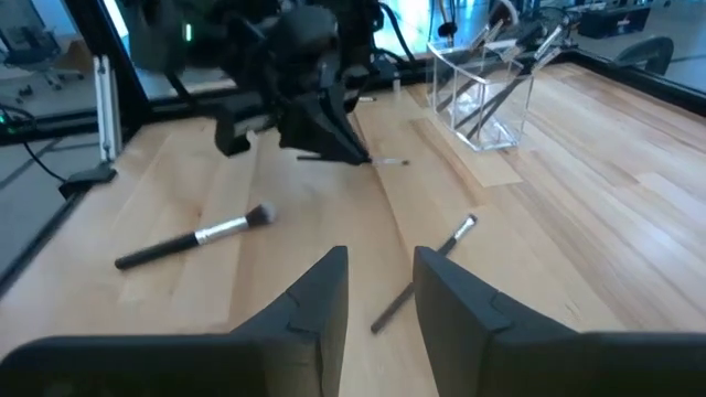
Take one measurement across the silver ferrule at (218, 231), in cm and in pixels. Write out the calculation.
Physical size ~ 4.4 cm
Edges: (197, 238), (246, 222)
Size in pixels = sqrt((246 - 197)**2 + (238 - 222)**2) = 52 px
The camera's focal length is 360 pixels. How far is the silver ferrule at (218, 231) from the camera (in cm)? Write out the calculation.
Depth = focal length * physical size / size in pixels = 360 * 4.4 / 52 = 30.5 cm
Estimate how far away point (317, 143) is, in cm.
33.3
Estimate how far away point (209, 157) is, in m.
0.455
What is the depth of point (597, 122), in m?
0.422
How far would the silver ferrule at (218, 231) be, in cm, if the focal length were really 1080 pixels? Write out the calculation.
Depth = focal length * physical size / size in pixels = 1080 * 4.4 / 52 = 91.4 cm
